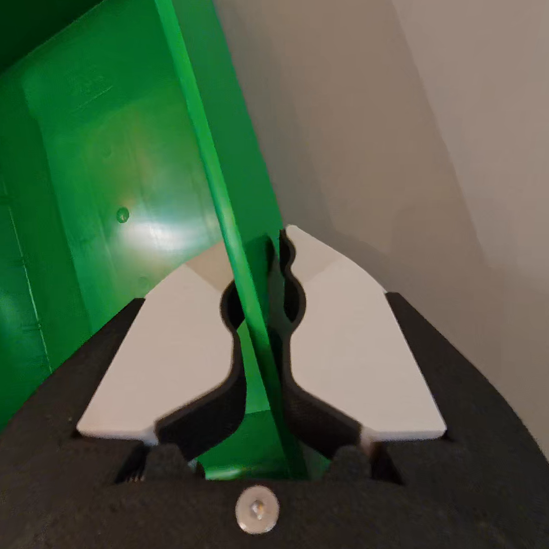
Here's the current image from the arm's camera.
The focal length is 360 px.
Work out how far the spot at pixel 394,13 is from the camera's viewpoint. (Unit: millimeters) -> 170 mm
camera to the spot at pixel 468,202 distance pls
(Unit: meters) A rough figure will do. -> 0.17 m
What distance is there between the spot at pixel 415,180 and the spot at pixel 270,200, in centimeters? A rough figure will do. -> 7 cm
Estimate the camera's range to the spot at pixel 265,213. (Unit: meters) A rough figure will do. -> 0.14 m
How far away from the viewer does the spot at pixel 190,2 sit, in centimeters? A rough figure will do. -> 12 cm
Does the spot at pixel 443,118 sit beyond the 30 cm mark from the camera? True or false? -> False
